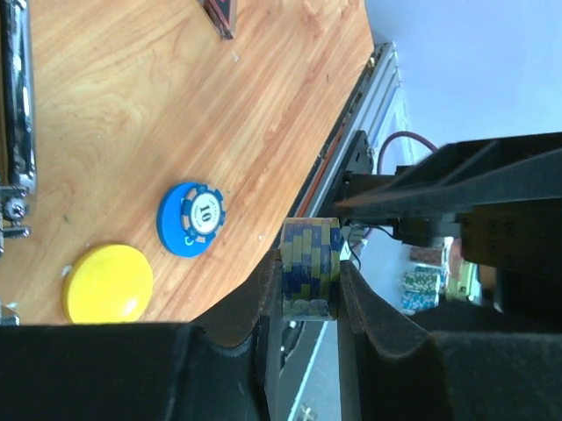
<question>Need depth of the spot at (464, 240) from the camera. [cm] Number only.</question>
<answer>18.4</answer>
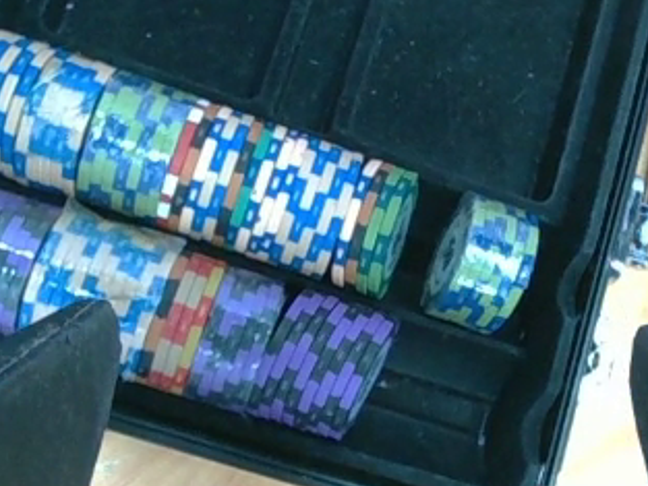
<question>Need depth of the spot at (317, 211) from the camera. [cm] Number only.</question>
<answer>24.9</answer>
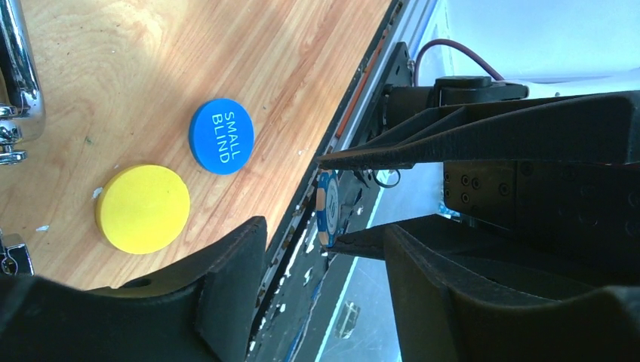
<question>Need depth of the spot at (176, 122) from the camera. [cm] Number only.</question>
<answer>19.2</answer>
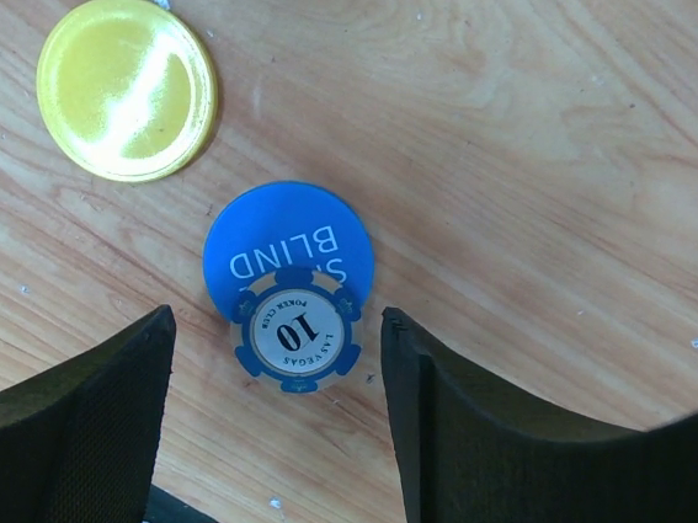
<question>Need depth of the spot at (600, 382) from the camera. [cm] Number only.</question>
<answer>17.5</answer>
